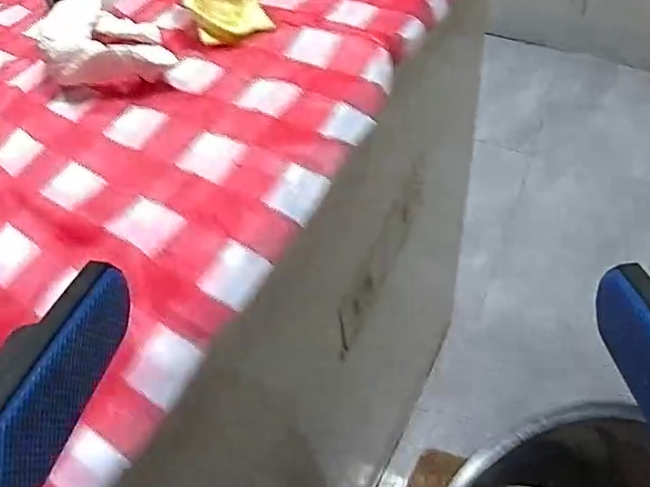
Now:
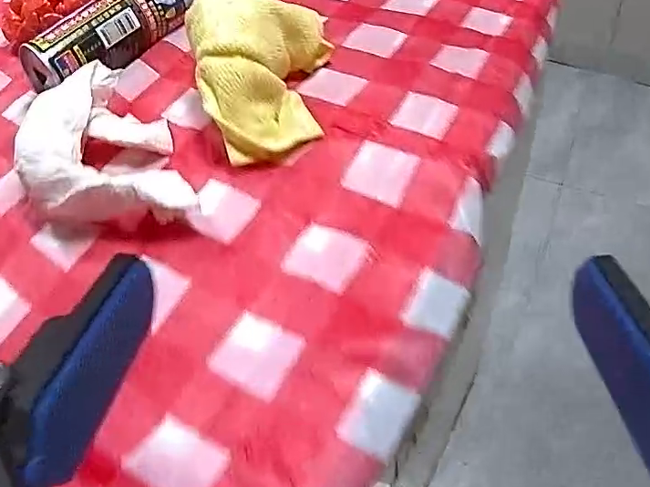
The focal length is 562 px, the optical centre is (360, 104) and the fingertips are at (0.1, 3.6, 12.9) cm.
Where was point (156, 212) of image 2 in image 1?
[145, 74]
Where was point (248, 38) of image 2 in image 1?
out of view
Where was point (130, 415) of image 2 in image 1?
[114, 200]
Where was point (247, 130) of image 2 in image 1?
[216, 19]
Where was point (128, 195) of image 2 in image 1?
[126, 58]
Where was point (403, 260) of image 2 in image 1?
[324, 98]
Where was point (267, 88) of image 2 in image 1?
out of view
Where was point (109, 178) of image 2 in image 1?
[113, 48]
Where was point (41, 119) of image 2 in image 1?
[59, 18]
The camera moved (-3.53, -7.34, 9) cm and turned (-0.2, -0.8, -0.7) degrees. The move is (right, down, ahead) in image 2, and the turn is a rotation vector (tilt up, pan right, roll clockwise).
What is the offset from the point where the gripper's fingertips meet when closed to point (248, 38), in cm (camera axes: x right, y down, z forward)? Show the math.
In image 1: out of view, so can't triangulate
Depth: about 29.3 cm
Right of the camera = (x - centre x) * depth / focal length = (248 - 360) * 29.3 / 562 = -5.8 cm
Down from the camera = (y - centre y) * depth / focal length = (38 - 104) * 29.3 / 562 = -3.4 cm
Offset = (right, down, depth) - fingertips = (-5.8, -3.4, 29.3) - (0.1, 3.6, 12.9) = (-5.9, -7.0, 16.4) cm
Between the fingers? no
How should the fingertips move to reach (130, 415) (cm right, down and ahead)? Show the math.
In image 1: (114, 200)
Lens distortion: too large to triangulate
Depth: about 18.0 cm
Right of the camera: about -8.9 cm
Down from the camera: about 12.0 cm
Offset = (right, down, depth) - fingertips = (-8.9, 12.0, 18.0) - (0.1, 3.6, 12.9) = (-9.0, 8.4, 5.1) cm
Between the fingers? no
